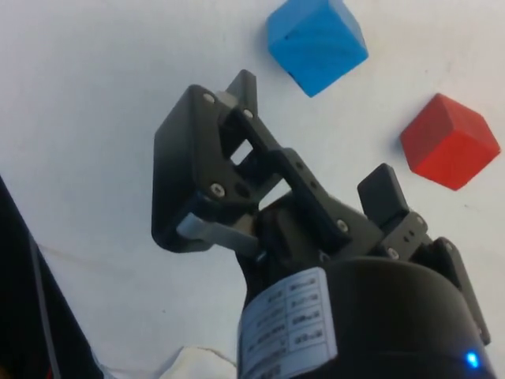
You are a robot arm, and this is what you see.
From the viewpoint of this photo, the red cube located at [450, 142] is 366 millimetres away.
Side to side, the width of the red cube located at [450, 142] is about 66 millimetres.
